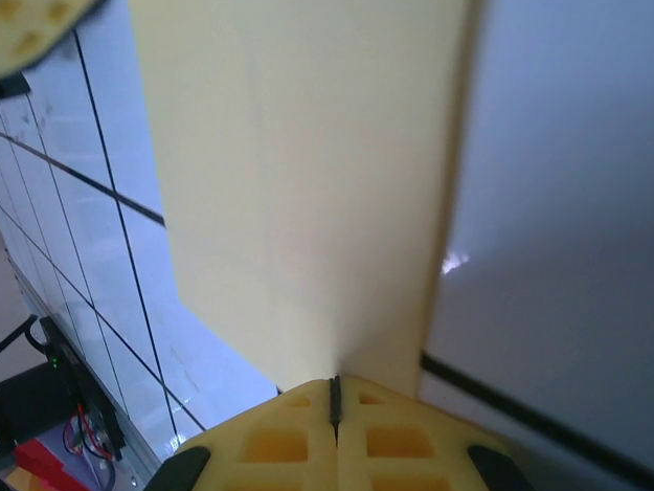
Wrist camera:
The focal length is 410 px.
Point (120, 309) is at a depth of 0.22 m.
Relative to the camera, point (405, 242) sits at a depth of 0.07 m.
From where the picture was taken, point (317, 361) is about 0.10 m away.
The distance between the lens and point (503, 459) is 0.06 m.
Judging by eye, point (282, 313) is 0.10 m from the camera.
The depth gap between point (494, 178) and the farther point (44, 49) is 0.05 m.
As the crow flies, point (503, 459) to point (44, 49) is 0.13 m.
